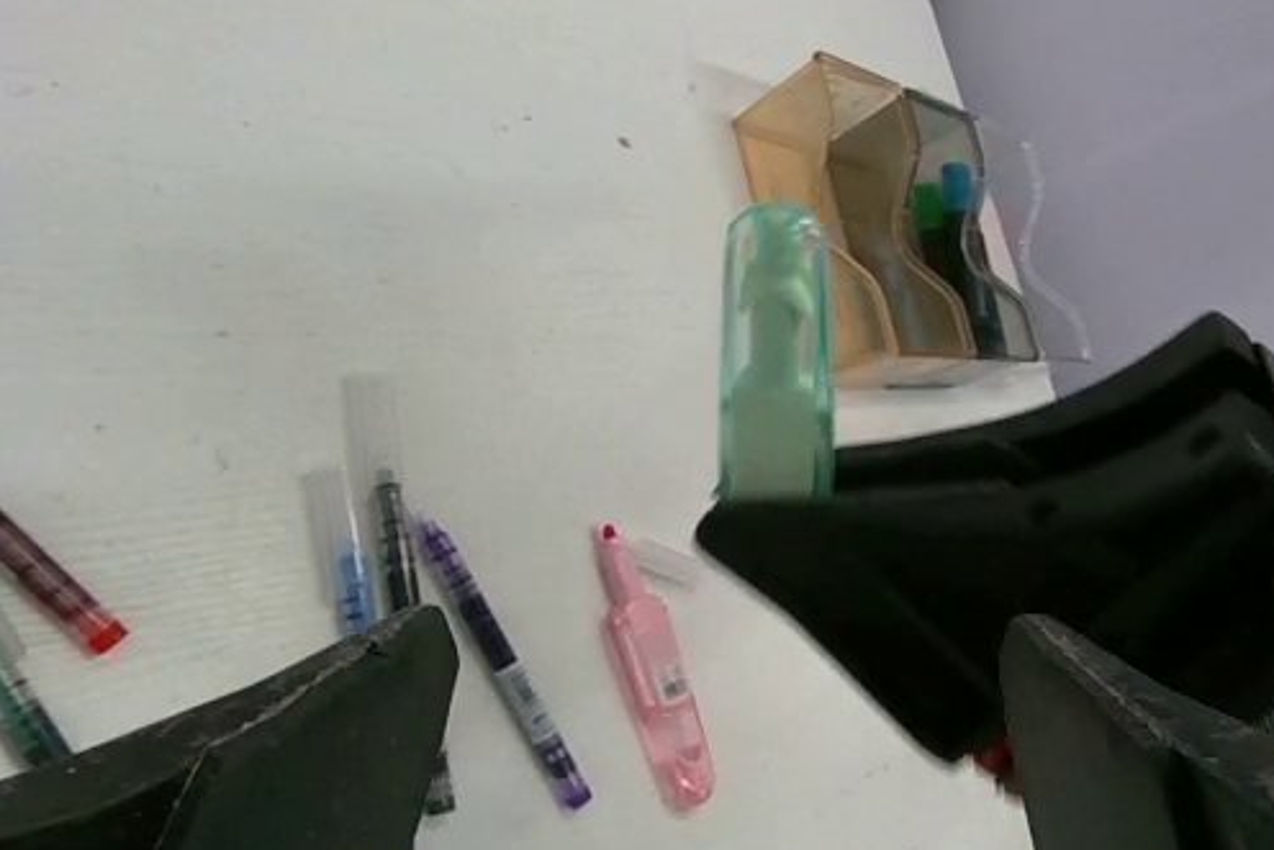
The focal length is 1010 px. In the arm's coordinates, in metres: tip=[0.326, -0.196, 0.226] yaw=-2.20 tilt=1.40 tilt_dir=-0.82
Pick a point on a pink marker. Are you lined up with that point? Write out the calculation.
Pink marker: at (638, 627)
Going straight down, the gripper lands at: (200, 789)
Offset right in the picture ≈ 0.145 m
Offset up in the picture ≈ 0.082 m
Picture right, in the arm's axes = (cos(yaw), sin(yaw)) = (cos(-2.20), sin(-2.20)) = (-0.589, -0.808)
Picture up, in the arm's axes = (-sin(yaw), cos(yaw)) = (0.808, -0.589)
Move = offset right × picture right + offset up × picture up = 0.145 × (-0.589, -0.808) + 0.082 × (0.808, -0.589) = (-0.019, -0.165) m
New position = tip + move = (0.326, -0.196) + (-0.019, -0.165) = (0.307, -0.361) m
Length of the move = √((-0.019)² + (-0.165)²) = 0.166 m
Lined up (within 0.02 m)? 0.166 ≥ 0.02, so no
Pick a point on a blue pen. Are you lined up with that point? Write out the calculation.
Blue pen: at (348, 568)
Going straight down, the gripper lands at: (200, 789)
Offset right in the picture ≈ 0.026 m
Offset up in the picture ≈ 0.072 m
Picture right, in the arm's axes = (cos(yaw), sin(yaw)) = (cos(-2.20), sin(-2.20)) = (-0.589, -0.808)
Picture up, in the arm's axes = (-sin(yaw), cos(yaw)) = (0.808, -0.589)
Move = offset right × picture right + offset up × picture up = 0.026 × (-0.589, -0.808) + 0.072 × (0.808, -0.589) = (0.043, -0.063) m
New position = tip + move = (0.326, -0.196) + (0.043, -0.063) = (0.369, -0.259) m
Length of the move = √(0.043² + (-0.063)²) = 0.076 m
Lined up (within 0.02 m)? 0.076 ≥ 0.02, so no
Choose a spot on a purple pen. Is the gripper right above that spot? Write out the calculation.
Purple pen: at (489, 638)
Going straight down, the gripper lands at: (200, 789)
Offset right in the picture ≈ 0.079 m
Offset up in the picture ≈ 0.061 m
Picture right, in the arm's axes = (cos(yaw), sin(yaw)) = (cos(-2.20), sin(-2.20)) = (-0.589, -0.808)
Picture up, in the arm's axes = (-sin(yaw), cos(yaw)) = (0.808, -0.589)
Move = offset right × picture right + offset up × picture up = 0.079 × (-0.589, -0.808) + 0.061 × (0.808, -0.589) = (0.003, -0.100) m
New position = tip + move = (0.326, -0.196) + (0.003, -0.100) = (0.329, -0.296) m
Length of the move = √(0.003² + (-0.100)²) = 0.100 m
Lined up (within 0.02 m)? 0.100 ≥ 0.02, so no
